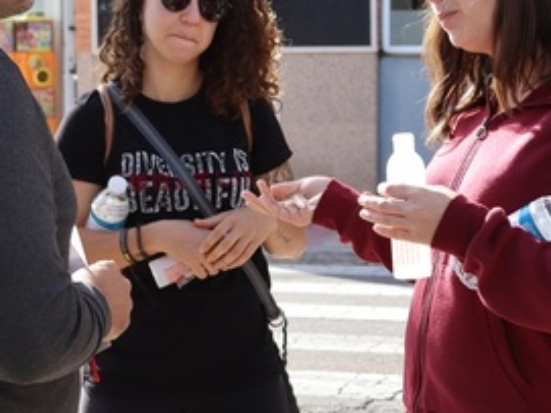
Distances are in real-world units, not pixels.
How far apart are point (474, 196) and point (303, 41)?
11630 millimetres

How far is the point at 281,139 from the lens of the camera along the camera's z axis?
3883 millimetres

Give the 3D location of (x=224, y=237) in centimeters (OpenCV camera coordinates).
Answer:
(-12, 7, 351)

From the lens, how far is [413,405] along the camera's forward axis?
2.88 metres

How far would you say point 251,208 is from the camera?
3.48m

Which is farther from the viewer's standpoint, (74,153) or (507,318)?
(74,153)

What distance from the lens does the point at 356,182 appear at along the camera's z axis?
14377 mm

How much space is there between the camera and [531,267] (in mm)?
2513

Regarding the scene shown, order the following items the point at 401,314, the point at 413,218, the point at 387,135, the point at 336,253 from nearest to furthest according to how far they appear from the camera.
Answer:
1. the point at 413,218
2. the point at 401,314
3. the point at 336,253
4. the point at 387,135

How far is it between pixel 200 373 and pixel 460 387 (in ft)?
3.10

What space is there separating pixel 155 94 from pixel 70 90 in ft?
42.7

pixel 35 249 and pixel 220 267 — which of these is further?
pixel 220 267

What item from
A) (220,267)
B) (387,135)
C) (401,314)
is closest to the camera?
(220,267)

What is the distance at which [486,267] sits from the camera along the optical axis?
2.53 meters

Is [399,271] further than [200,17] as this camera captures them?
No

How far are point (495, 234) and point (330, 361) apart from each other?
18.6 ft

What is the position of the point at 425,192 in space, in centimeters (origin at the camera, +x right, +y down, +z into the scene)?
(27, -3, 258)

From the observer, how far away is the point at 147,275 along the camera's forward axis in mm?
3601

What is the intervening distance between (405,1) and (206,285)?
1106 cm

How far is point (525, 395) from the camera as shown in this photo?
8.74 feet

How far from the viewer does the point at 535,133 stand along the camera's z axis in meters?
2.71

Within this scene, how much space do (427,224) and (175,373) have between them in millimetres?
1136

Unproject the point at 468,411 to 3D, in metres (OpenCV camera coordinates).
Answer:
(0.36, 0.39, 2.72)
